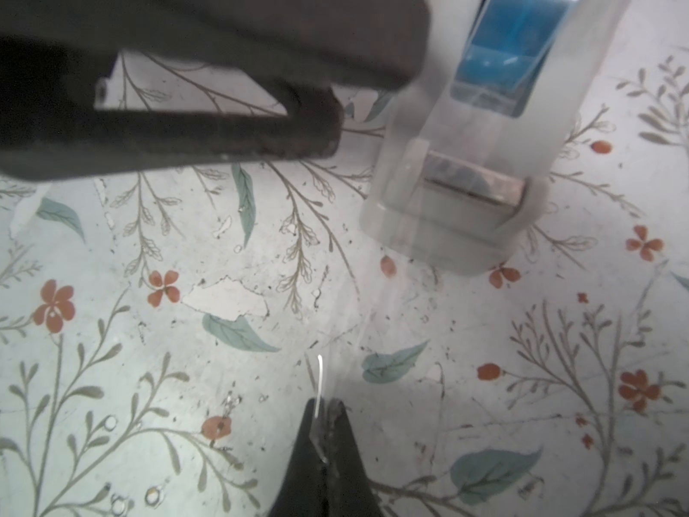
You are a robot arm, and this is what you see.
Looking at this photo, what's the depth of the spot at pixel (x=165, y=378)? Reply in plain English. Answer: I'd say 0.107 metres.
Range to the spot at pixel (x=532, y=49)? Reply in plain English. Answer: The depth is 0.080 metres.
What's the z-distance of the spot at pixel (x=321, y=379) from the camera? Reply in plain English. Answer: Close to 0.108 metres.
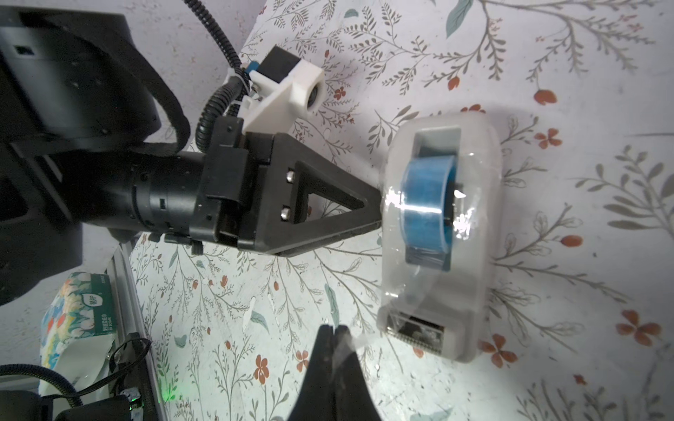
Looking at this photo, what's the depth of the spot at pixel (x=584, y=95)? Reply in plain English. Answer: I'd say 0.133 metres.
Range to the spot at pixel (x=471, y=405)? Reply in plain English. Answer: The depth is 0.124 metres.
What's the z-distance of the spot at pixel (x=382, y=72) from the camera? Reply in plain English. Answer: Close to 0.219 metres.
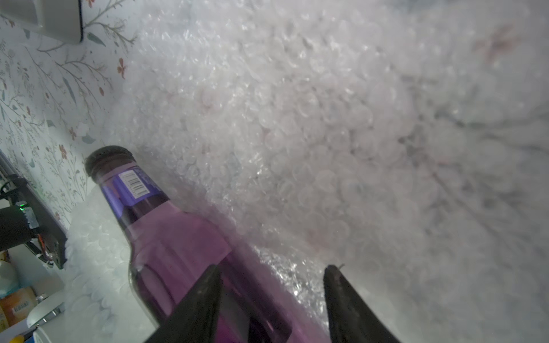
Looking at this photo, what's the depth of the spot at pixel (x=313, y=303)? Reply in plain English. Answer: I'd say 0.119 metres.
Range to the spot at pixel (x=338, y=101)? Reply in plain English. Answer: The depth is 0.090 metres.
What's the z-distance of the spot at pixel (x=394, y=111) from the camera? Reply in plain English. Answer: Close to 0.081 metres.
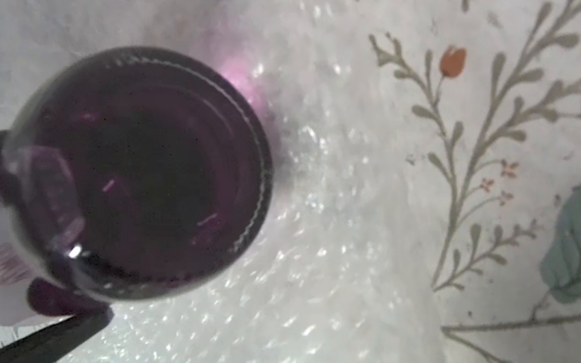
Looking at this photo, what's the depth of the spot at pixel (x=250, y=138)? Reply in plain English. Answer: I'd say 0.119 metres.
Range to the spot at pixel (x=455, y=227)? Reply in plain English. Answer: The depth is 0.099 metres.
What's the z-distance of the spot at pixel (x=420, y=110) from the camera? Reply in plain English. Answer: Close to 0.098 metres.
